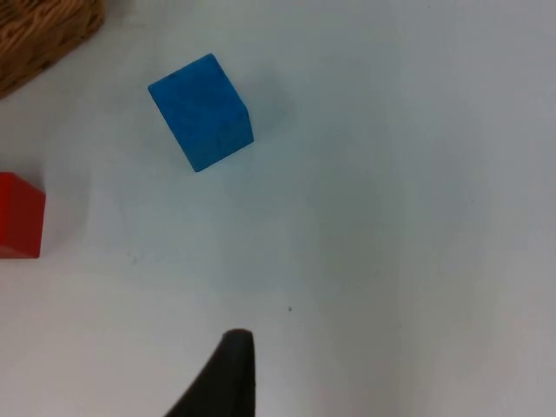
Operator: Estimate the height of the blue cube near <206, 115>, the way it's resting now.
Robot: ~1.9 inches
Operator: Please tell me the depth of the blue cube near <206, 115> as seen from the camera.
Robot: ~13.7 inches
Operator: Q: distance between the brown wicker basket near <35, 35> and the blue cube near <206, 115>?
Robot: ~5.0 inches
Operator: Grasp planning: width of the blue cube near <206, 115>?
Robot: ~1.9 inches
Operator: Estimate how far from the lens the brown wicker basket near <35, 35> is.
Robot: ~14.1 inches
